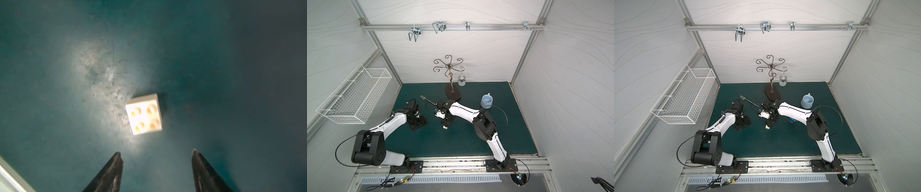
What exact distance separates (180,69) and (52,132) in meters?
0.181

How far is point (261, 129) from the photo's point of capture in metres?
0.149

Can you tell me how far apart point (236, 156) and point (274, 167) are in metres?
0.057

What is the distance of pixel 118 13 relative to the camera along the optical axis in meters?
0.116

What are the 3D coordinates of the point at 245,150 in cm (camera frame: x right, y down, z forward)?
(12.2, 6.8, 15.8)

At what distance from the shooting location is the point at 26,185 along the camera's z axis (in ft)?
0.597

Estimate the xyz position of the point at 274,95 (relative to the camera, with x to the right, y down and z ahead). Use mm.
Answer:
(141, 0, 136)

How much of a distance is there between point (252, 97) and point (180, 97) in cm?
8.4

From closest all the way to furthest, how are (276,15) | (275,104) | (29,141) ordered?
1. (276,15)
2. (275,104)
3. (29,141)

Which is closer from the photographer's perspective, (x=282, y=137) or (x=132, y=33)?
(x=132, y=33)

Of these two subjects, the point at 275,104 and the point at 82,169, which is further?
the point at 82,169

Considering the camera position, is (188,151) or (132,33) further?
(188,151)

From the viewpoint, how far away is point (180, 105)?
142mm

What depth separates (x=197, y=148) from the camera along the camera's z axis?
0.158 metres

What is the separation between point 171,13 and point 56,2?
115 millimetres

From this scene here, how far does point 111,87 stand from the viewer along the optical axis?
13.8 cm

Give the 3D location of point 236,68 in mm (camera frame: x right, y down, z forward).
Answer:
(92, -29, 129)

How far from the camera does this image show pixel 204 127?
0.149m

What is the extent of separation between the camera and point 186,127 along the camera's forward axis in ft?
0.492

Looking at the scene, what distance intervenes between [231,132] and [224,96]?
0.157ft

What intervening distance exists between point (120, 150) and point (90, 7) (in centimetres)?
16.0

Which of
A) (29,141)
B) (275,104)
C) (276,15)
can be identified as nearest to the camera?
(276,15)

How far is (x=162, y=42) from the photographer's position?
0.123 metres
